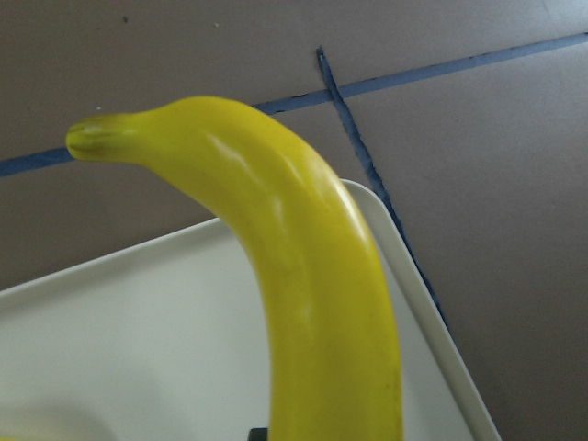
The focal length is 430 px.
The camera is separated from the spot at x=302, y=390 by 9.3cm.
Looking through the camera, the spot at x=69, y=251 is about 23.8cm away.
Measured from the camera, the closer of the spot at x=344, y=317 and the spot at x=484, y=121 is the spot at x=344, y=317.
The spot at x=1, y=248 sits 22.9cm from the camera.
